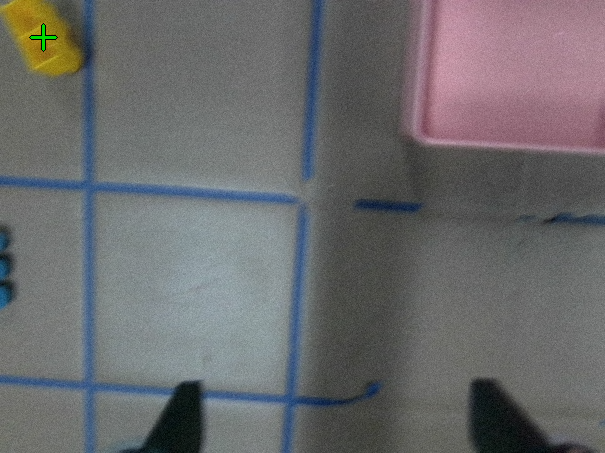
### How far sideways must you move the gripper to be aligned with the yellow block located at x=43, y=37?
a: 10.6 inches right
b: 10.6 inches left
b

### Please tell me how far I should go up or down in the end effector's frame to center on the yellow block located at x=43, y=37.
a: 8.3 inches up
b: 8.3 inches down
a

